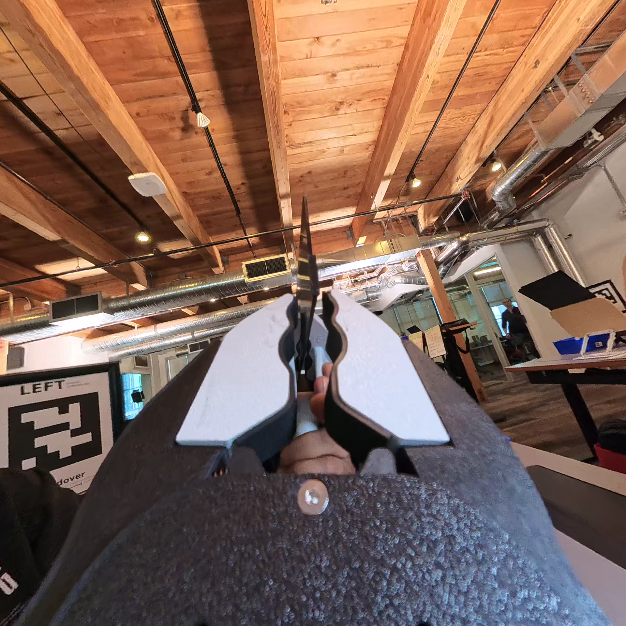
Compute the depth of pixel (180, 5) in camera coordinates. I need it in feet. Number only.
5.5
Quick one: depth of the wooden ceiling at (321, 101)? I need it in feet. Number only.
8.2
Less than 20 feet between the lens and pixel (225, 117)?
yes
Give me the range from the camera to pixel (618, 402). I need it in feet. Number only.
9.1
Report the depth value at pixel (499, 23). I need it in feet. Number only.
7.3
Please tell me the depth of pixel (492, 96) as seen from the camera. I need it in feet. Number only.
9.5
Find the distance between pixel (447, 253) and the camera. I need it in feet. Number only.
14.7
